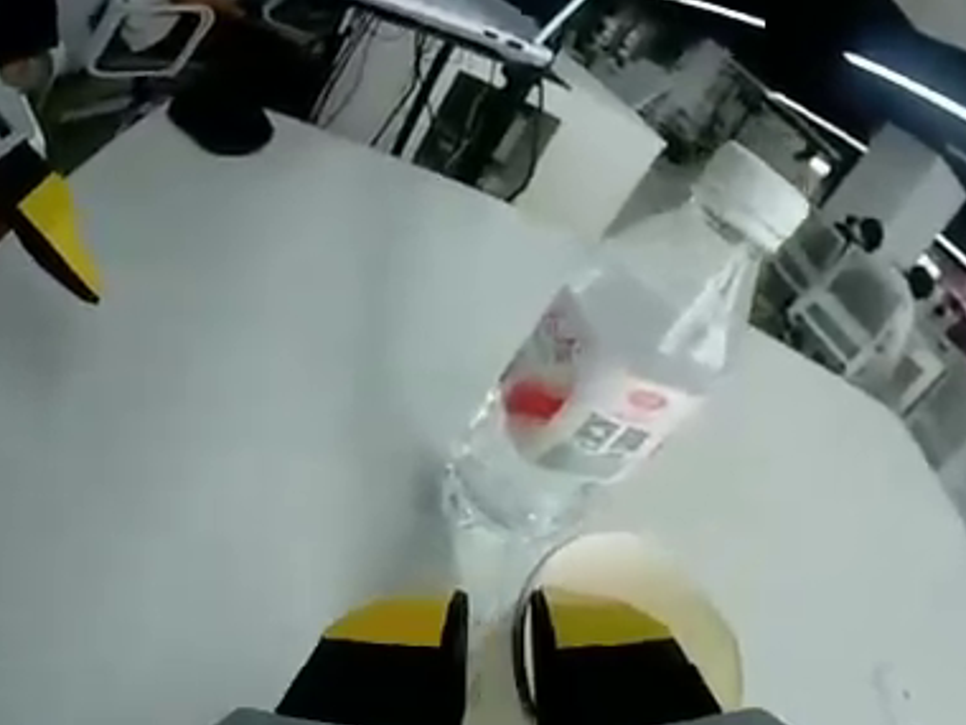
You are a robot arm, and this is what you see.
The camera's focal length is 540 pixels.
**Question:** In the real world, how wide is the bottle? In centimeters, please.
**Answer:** Roughly 5.5 centimeters

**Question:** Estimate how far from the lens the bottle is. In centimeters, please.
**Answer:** Roughly 14.8 centimeters

